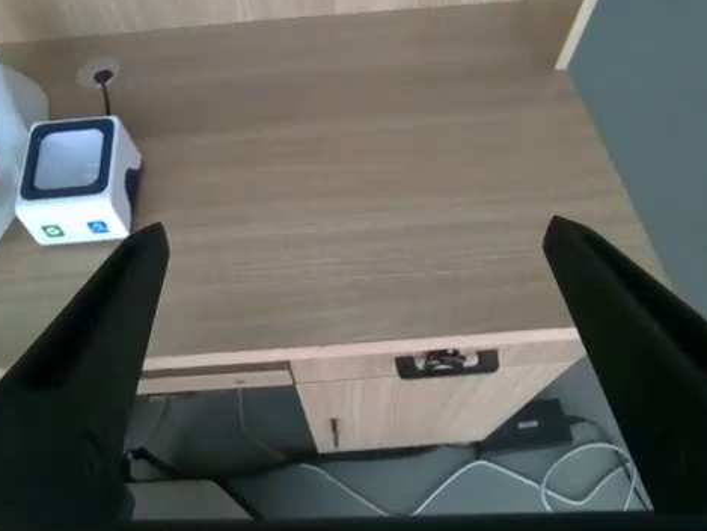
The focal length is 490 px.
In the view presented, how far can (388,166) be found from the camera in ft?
1.69

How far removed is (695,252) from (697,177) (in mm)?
273

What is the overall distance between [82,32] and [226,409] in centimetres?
74.6

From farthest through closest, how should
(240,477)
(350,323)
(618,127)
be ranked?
(618,127) > (240,477) > (350,323)

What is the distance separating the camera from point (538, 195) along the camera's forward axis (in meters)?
0.51

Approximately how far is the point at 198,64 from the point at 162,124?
107mm

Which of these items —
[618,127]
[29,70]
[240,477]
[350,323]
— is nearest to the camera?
[350,323]

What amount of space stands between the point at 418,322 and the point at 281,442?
675 millimetres

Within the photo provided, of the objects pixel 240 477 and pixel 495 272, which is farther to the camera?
pixel 240 477

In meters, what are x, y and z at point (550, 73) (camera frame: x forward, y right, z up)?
(0.603, 0.236, 0.231)

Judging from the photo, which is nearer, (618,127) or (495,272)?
(495,272)

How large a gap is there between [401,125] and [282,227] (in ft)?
0.61

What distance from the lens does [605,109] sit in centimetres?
158.0

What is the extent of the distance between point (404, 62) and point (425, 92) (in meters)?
0.06

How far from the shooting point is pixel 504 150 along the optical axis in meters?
0.54

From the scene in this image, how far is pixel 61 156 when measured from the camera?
0.44 m

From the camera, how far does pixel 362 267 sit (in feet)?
1.48

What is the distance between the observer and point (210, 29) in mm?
619

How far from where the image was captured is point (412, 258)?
461mm

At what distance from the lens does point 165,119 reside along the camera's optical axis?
21.17 inches

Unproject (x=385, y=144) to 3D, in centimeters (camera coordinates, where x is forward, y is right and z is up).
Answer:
(52.9, 3.3, 13.1)

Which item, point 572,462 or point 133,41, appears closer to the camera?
point 133,41

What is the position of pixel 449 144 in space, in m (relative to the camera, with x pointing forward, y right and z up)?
(0.535, 0.103, 0.131)
